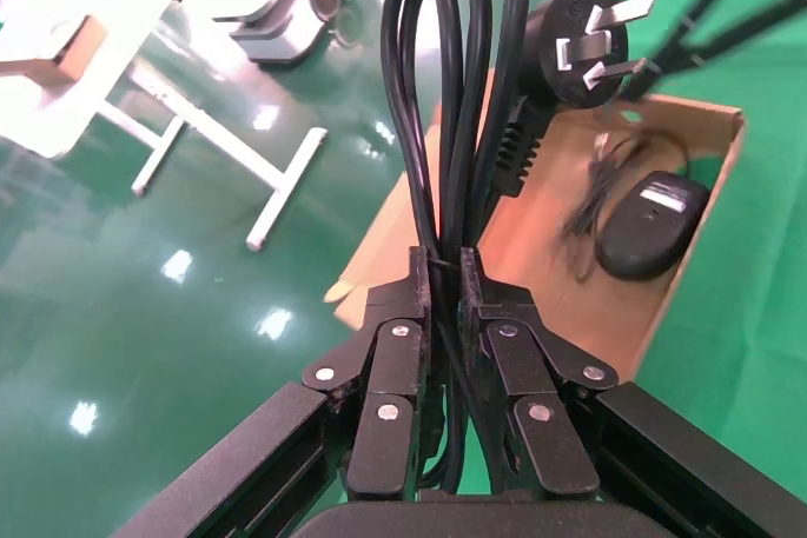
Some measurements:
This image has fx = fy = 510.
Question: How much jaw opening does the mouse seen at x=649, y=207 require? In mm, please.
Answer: That'd be about 64 millimeters.

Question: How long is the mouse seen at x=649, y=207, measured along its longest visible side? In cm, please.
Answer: My estimate is 9.3 centimeters.

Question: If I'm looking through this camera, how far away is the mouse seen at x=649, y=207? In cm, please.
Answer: Roughly 40.5 centimeters from the viewpoint.

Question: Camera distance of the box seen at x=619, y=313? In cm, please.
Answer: The camera is 40.3 centimeters from the box seen at x=619, y=313.

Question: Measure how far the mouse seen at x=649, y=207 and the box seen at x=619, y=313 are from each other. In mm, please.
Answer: About 88 millimeters.

